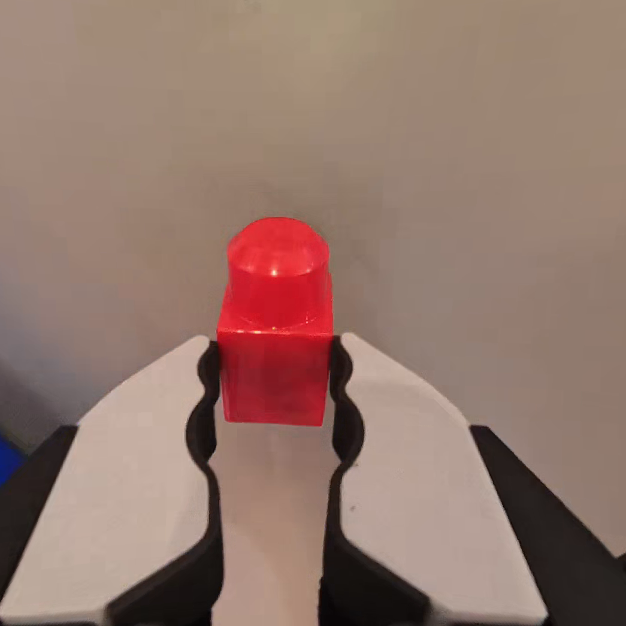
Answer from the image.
The 3D distance between the red block at pixel (274, 349) and pixel (163, 329) comes to 9.3 centimetres.
The red block at pixel (274, 349) appears at a camera distance of 12.9 centimetres.
In camera coordinates, pixel (163, 329) has a depth of 20.4 centimetres.
The estimated distance from pixel (120, 321) to pixel (136, 330) is 0.8 centimetres.
Pixel (330, 86) sits 19.2 centimetres from the camera.
Between pixel (481, 471) and pixel (136, 330), the lens is nearest to pixel (481, 471).
The depth of pixel (137, 197) is 19.7 centimetres.
The z-distance from the camera to pixel (120, 321) is 20.3 centimetres.
